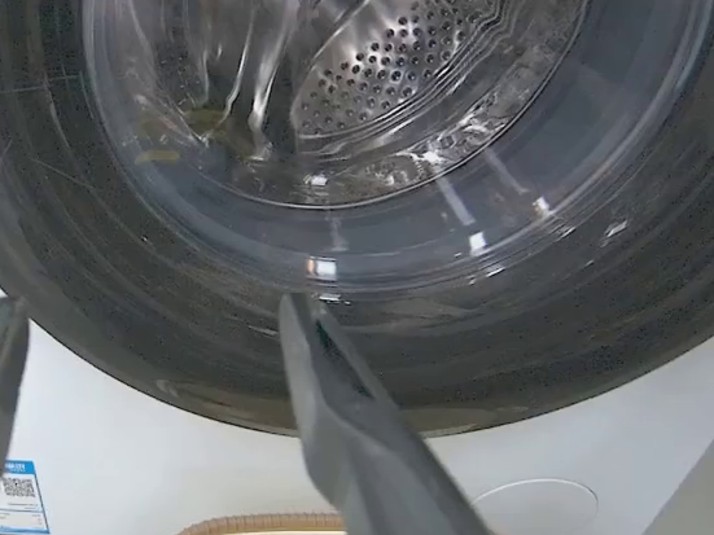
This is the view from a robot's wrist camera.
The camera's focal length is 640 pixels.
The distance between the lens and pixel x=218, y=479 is 50.3 centimeters.
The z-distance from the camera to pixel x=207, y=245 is 39.2 centimeters.
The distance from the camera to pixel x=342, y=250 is 43.0 centimeters.
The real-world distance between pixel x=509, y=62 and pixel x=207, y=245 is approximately 20.5 centimeters.
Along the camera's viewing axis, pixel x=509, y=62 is 40.1 centimeters out.
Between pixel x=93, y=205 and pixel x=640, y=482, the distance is 48.3 centimeters.
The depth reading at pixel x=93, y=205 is 33.2 centimeters.
